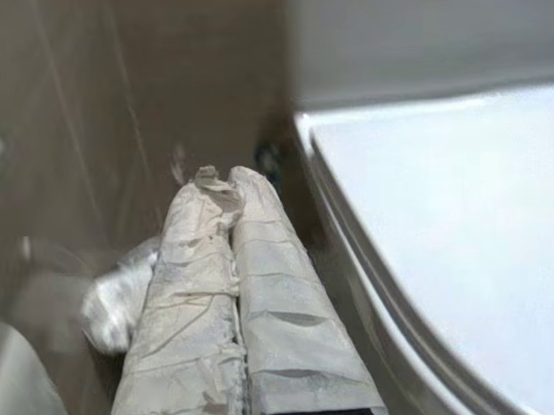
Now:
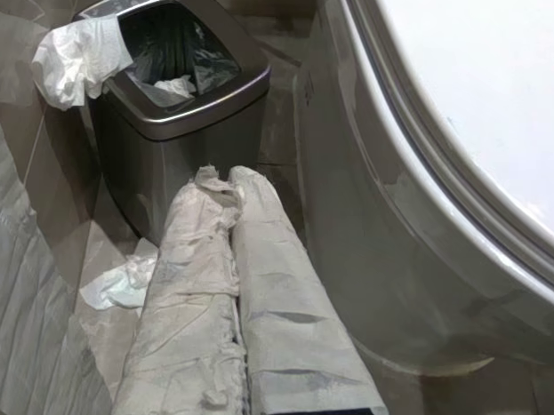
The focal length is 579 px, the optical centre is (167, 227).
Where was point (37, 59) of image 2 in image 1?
[84, 312]
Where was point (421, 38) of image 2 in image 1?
[411, 264]
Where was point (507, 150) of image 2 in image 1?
[508, 359]
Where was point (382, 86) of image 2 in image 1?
[388, 307]
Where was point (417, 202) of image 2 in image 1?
[442, 413]
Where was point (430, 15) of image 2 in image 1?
[416, 242]
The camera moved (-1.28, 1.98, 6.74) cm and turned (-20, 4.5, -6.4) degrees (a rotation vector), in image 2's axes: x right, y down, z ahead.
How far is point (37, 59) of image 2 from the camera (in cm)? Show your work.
In image 1: (84, 312)
Lens distortion: small
Corrected for the turn = (84, 312) rotated by (20, -4.5, 6.4) degrees = (38, 95)
Disparity in y = 95 - 59 = 36 px
Pixels from centre = 95 - 227 = -132 px
Depth = (focal length × move down - pixels from centre × move ahead) / disparity = (579 × 1.98 - (-132) × 6.74) / 36 = (1146.42 - (-889.68)) / 36 = 2036.1 / 36 = 56.6 cm
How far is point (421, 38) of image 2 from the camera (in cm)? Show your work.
In image 1: (411, 264)
Lens distortion: small
Corrected for the turn = (411, 264) rotated by (20, -4.5, 6.4) degrees = (371, 85)
Disparity in x = 371 - 421 = -50 px
Pixels from centre = 371 - 167 = 204 px
Depth = (focal length × move right - pixels from centre × move ahead) / disparity = (579 × (-1.28) - 204 × 6.74) / (-50) = (-741.12 - 1374.96) / (-50) = -2116.08 / (-50) = 42.3 cm
